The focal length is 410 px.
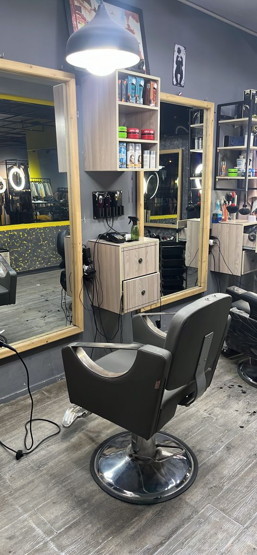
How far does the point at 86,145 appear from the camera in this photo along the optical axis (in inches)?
115

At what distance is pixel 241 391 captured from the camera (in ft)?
9.97

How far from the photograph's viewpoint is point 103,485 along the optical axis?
2086 millimetres

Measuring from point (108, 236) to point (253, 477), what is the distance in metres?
1.80

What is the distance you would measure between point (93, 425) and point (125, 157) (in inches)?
70.3

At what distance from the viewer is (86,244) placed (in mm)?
3129

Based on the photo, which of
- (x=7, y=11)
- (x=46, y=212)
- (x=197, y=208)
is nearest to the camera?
(x=7, y=11)

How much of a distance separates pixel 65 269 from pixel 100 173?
2.52 feet

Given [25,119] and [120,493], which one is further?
[25,119]

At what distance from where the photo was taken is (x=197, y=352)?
1825 mm

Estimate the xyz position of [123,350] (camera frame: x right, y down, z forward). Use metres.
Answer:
(-0.03, 0.42, 2.40)

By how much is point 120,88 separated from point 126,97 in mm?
72

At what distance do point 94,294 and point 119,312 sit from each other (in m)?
0.28

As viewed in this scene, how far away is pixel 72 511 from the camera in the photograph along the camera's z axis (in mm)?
1938

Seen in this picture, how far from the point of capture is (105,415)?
1938 millimetres

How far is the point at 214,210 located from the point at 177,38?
5.27ft

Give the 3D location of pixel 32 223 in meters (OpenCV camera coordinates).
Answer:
(-0.65, -0.36, 2.78)

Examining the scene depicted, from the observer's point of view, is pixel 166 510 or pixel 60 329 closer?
pixel 166 510

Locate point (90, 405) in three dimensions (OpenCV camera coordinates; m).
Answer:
(-0.18, 0.61, 1.99)

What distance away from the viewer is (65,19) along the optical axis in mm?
2676

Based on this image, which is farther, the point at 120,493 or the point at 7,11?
the point at 7,11

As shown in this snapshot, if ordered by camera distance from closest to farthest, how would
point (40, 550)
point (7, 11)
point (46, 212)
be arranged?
point (40, 550), point (7, 11), point (46, 212)

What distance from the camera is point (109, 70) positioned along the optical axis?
219cm
